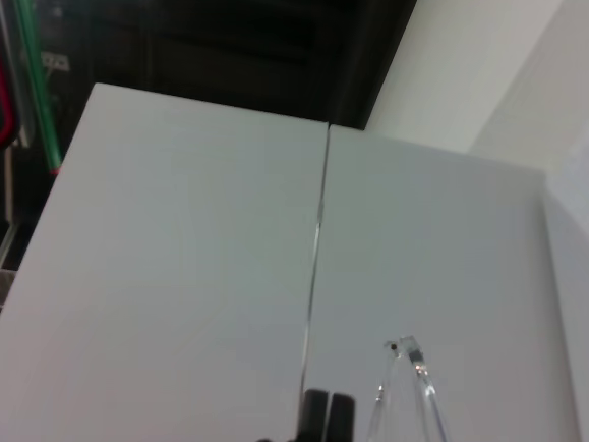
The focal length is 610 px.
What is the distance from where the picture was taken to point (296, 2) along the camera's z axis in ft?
10.565

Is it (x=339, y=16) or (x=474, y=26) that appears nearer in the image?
(x=474, y=26)

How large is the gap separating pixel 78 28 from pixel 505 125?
2.914 metres

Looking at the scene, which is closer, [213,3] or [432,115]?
[432,115]

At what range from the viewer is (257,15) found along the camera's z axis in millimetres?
3335

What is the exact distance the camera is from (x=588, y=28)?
1237 millimetres

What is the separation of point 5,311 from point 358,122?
9.465ft

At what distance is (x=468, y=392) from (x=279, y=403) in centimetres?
26.7

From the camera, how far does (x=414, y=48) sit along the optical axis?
2623 mm

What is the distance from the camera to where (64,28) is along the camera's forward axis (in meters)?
3.710

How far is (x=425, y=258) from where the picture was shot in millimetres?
954

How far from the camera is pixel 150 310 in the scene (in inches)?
32.70

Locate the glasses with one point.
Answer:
(415,401)

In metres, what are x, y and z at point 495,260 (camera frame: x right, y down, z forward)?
(0.320, 0.062, 0.974)

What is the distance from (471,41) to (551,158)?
29.07 inches

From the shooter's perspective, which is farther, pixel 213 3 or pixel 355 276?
pixel 213 3

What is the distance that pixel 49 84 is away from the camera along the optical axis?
13.558 ft

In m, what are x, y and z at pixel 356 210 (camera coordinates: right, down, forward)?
(0.098, -0.017, 0.973)
